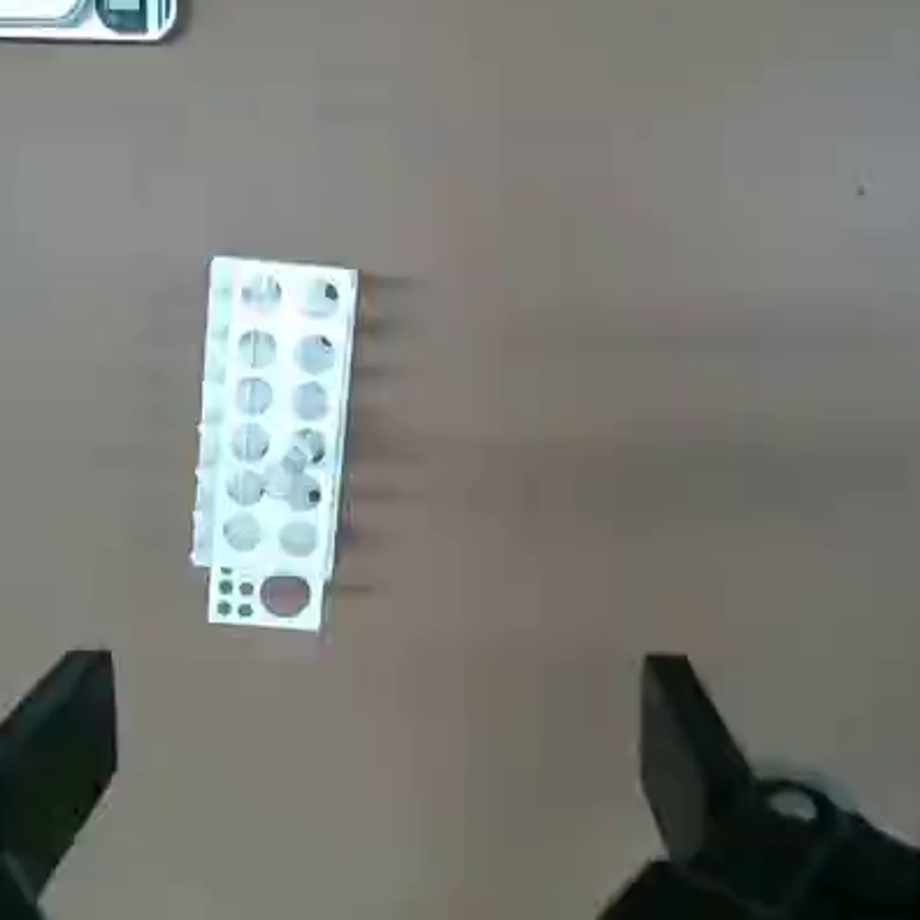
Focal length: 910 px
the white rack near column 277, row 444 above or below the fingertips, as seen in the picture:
Above
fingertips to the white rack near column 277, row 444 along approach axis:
0.378m
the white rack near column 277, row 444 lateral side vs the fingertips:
Left
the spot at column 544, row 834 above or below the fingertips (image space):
Below
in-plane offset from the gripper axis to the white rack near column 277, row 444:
0.090m to the left and 0.039m down
